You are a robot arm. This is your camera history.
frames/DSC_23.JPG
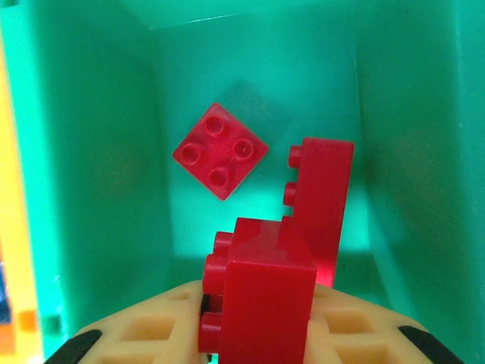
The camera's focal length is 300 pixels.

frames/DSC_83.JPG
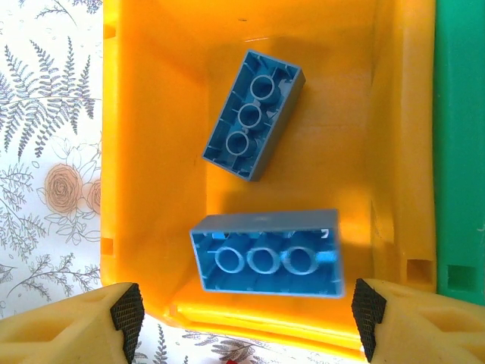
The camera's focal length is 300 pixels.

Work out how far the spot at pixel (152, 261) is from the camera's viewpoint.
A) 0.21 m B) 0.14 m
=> B) 0.14 m
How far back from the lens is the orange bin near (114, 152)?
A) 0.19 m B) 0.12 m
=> B) 0.12 m
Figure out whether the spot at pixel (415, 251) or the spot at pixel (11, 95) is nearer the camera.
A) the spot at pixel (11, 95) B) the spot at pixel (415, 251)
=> B) the spot at pixel (415, 251)
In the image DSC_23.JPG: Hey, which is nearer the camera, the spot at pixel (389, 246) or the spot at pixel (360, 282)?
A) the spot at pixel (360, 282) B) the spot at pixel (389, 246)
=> B) the spot at pixel (389, 246)
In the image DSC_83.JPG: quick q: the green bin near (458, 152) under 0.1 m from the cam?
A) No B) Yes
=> B) Yes
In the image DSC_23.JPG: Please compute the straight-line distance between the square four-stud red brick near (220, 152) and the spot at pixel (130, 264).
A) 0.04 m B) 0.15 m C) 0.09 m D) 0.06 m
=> D) 0.06 m
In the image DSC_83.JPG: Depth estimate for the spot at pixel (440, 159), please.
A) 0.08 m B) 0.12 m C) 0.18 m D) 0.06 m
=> A) 0.08 m
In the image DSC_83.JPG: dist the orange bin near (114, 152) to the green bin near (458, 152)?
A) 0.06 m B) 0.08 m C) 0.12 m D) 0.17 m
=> C) 0.12 m
